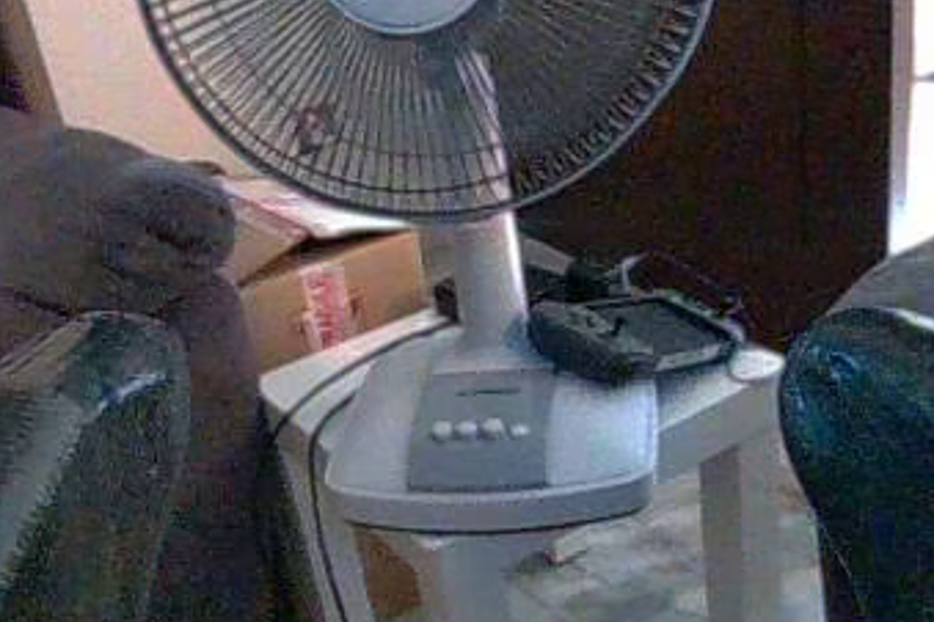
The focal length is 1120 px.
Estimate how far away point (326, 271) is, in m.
1.07
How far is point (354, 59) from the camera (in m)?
0.66
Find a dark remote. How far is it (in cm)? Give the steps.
Position in the image: (585, 342)
Endpoints: (530, 325), (653, 363)
Span in pixels = sqrt((653 - 530)^2 + (363 - 325)^2) = 129 px
Real span ≈ 9.6 cm
Distance from the camera = focal length * real span / span in pixels = 1120 * 9.6 / 129 = 83.3 cm
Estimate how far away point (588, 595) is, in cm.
117.4
